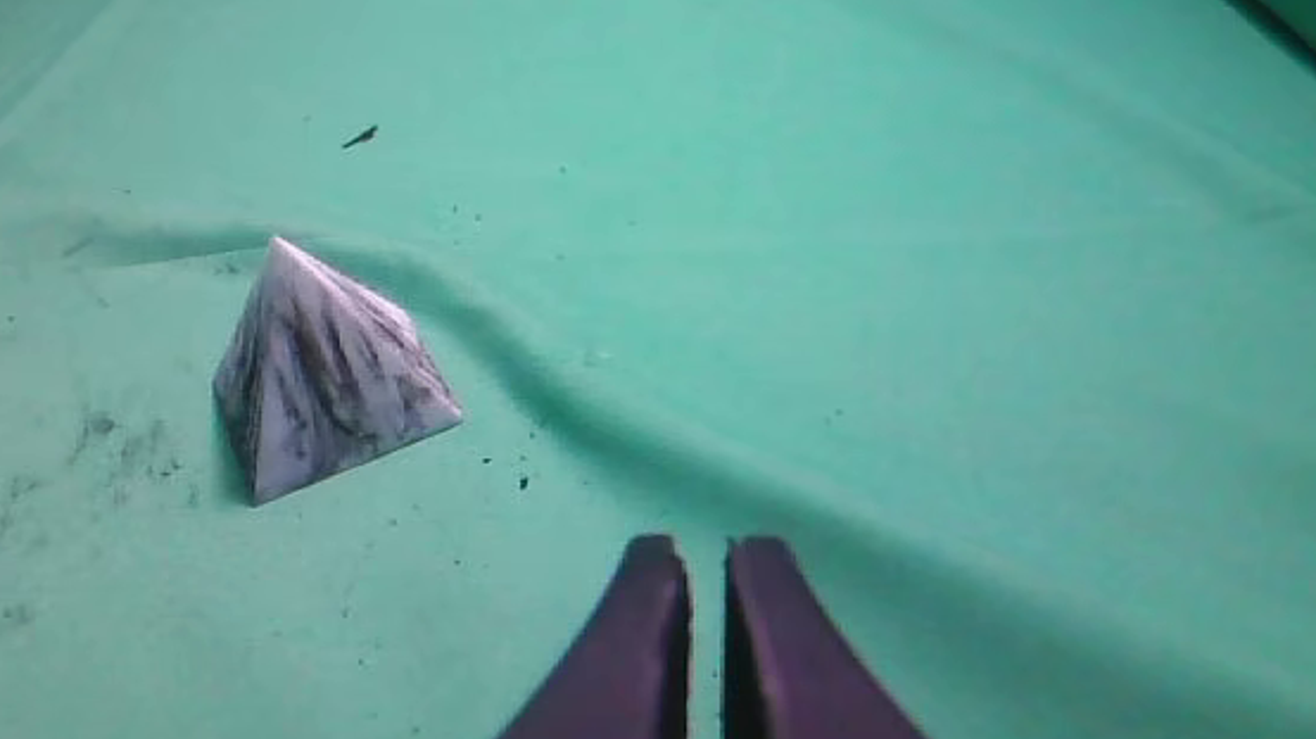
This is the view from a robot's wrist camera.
So how far away from us is the pyramid in this picture? Tell me briefly. The pyramid sits about 308 mm away.
the pyramid how wide
Tell me briefly. That'd be about 57 mm.
